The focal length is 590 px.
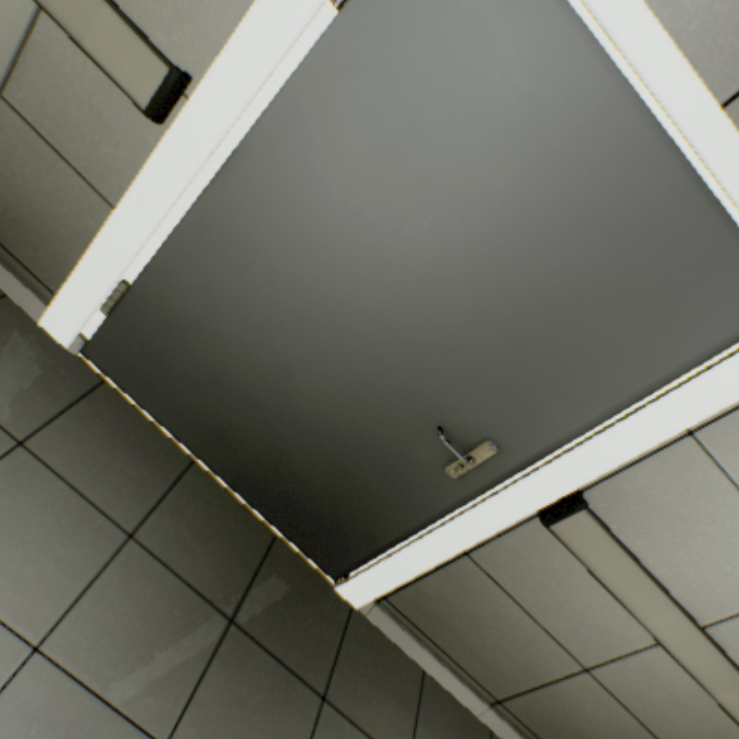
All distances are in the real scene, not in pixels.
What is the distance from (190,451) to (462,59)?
1787 millimetres

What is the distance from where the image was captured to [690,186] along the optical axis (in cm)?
169

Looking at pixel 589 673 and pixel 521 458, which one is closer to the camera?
pixel 521 458

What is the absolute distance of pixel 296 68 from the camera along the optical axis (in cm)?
178

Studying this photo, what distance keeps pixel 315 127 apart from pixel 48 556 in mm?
1599

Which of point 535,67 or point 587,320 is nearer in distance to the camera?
point 535,67

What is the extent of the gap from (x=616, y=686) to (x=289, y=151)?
8.54ft

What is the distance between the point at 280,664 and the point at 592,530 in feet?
4.29

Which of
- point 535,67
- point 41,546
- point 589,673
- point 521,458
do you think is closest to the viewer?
point 535,67

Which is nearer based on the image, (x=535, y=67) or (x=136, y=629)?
(x=535, y=67)

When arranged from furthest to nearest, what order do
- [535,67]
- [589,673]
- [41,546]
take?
[589,673], [41,546], [535,67]

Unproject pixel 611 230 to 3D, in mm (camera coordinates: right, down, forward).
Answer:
(709, -403, 1780)

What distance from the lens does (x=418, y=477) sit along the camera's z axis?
90.8 inches

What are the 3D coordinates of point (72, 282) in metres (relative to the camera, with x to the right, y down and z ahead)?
(-1.15, -0.33, 2.26)

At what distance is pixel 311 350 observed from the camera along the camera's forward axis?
85.3 inches

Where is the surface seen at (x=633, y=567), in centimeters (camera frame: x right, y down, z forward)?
(100, 76, 223)

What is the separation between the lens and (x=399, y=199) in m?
1.87

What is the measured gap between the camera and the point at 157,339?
90.3 inches

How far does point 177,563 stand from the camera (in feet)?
7.12

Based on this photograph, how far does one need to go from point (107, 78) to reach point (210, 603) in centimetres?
185

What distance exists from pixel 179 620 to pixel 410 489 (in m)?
0.99

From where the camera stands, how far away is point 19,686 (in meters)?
1.57

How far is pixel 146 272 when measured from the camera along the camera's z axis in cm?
218
